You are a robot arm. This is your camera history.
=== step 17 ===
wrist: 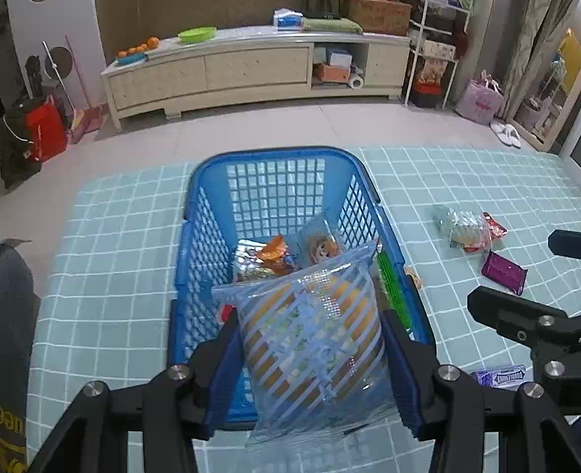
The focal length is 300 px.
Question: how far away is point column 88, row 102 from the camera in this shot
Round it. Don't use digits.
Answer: one hundred fifty-three centimetres

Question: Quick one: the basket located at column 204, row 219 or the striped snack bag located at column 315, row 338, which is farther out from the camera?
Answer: the basket

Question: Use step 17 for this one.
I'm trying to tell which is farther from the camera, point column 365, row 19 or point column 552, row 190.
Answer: point column 365, row 19

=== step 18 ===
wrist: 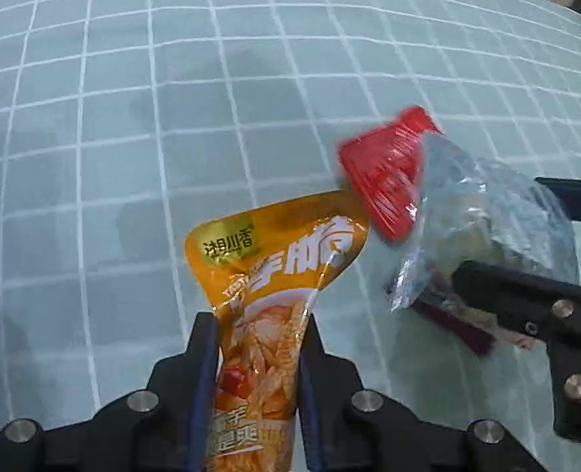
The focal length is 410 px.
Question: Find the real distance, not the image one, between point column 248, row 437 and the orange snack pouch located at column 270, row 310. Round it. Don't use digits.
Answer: three centimetres

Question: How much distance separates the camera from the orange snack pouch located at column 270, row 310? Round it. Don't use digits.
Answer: eleven centimetres

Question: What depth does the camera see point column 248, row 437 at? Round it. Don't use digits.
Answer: nine centimetres

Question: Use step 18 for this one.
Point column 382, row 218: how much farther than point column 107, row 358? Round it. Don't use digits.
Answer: five centimetres

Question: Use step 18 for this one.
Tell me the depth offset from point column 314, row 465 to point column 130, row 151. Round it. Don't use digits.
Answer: thirteen centimetres

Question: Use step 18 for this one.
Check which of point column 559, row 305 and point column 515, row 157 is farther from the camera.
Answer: point column 515, row 157

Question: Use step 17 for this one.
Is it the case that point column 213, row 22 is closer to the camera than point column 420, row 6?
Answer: no

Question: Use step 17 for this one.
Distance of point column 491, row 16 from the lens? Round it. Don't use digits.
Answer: one hundred fourteen centimetres

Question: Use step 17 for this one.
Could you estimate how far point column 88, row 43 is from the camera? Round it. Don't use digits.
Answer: one hundred twenty-five centimetres

